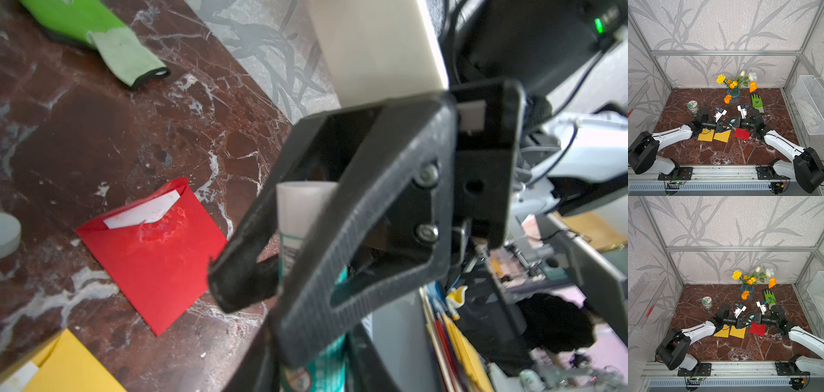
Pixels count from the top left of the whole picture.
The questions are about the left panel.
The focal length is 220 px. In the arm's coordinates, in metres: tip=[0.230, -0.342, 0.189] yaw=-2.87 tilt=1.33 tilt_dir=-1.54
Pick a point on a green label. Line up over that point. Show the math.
Green label: at (332, 364)
Spot straight below the gripper: (312, 319)
Gap right in the image ≈ -0.007 m, after correcting for the viewing angle (in raw pixels, the point is right of the landing spot)
Gap up in the image ≈ -0.017 m
Image right, in the arm's axes = (cos(yaw), sin(yaw)) = (cos(-2.87), sin(-2.87)) = (-0.963, -0.268)
Image up, in the arm's axes = (-sin(yaw), cos(yaw)) = (0.268, -0.963)
Move = gap right × image right + gap up × image up = -0.007 × (-0.963, -0.268) + (-0.017) × (0.268, -0.963) = (0.002, 0.018) m
Goal = tip + move = (0.230, -0.342) + (0.002, 0.018) = (0.232, -0.324) m
Distance to move = √(0.002² + 0.018²) = 0.018 m
Lined up before moving (within 0.02 m)? 0.018 < 0.02, so yes
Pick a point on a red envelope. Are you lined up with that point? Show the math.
Red envelope: at (153, 258)
Spot straight below the gripper: (312, 319)
Gap right in the image ≈ -0.047 m
Gap up in the image ≈ 0.078 m
Image right, in the arm's axes = (cos(yaw), sin(yaw)) = (cos(-2.87), sin(-2.87)) = (-0.963, -0.268)
Image up, in the arm's axes = (-sin(yaw), cos(yaw)) = (0.268, -0.963)
Move = gap right × image right + gap up × image up = -0.047 × (-0.963, -0.268) + 0.078 × (0.268, -0.963) = (0.066, -0.063) m
Goal = tip + move = (0.230, -0.342) + (0.066, -0.063) = (0.296, -0.405) m
Distance to move = √(0.066² + (-0.063)²) = 0.091 m
Lined up (within 0.02 m)? 0.091 ≥ 0.02, so no
